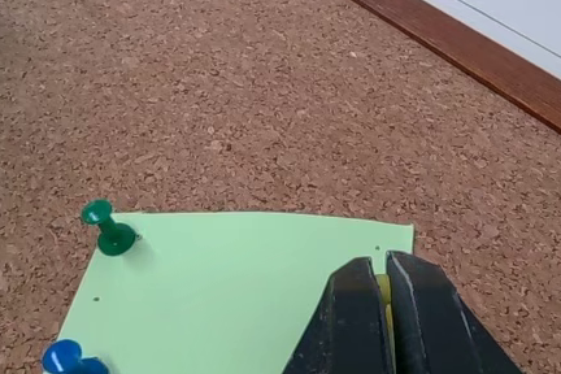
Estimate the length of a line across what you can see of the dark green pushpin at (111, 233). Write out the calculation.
Real span ≈ 1.5 cm
Edges: (86, 204), (127, 251)
Apparent span = √((127 − 86)² + (251 − 204)²) = 62 px
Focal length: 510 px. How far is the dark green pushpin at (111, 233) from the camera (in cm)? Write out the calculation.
Depth = focal length × real span ÷ apparent span = 510 × 1.5 ÷ 62 = 12.3 cm
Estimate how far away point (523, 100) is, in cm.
15.4
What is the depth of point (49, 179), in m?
0.137
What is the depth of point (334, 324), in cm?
7.2
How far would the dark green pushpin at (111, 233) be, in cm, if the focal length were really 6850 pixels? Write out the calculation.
Depth = focal length × real span ÷ apparent span = 6850 × 1.5 ÷ 62 = 165.7 cm
